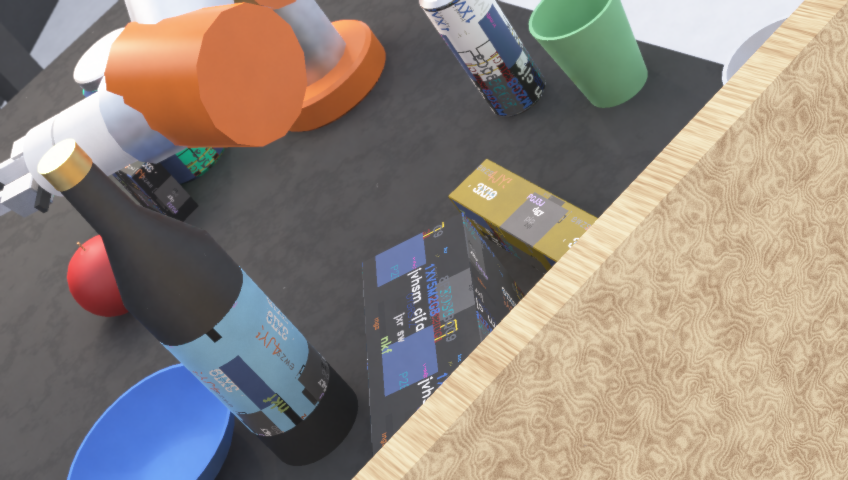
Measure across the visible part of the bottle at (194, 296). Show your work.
Actual size: about 7.5 cm
Edge pixels: (155, 336), (232, 259)
Size in pixels = sqrt((232 - 155)^2 + (336 - 259)^2) = 109 px
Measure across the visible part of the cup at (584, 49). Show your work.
Actual size: about 6.5 cm
Edge pixels: (562, 69), (625, 15)
Size in pixels = sqrt((625 - 562)^2 + (69 - 15)^2) = 83 px
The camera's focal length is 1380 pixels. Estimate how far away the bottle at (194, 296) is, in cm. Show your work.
Depth = focal length * actual size / size in pixels = 1380 * 7.5 / 109 = 95.0 cm
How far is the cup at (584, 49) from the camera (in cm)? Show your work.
Depth = focal length * actual size / size in pixels = 1380 * 6.5 / 83 = 108.1 cm
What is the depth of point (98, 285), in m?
1.257
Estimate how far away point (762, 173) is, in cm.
56.3
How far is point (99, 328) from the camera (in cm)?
131.4
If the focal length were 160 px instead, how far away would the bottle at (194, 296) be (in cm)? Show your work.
Depth = focal length * actual size / size in pixels = 160 * 7.5 / 109 = 11.0 cm
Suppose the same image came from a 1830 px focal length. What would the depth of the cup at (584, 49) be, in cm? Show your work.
Depth = focal length * actual size / size in pixels = 1830 * 6.5 / 83 = 143.3 cm
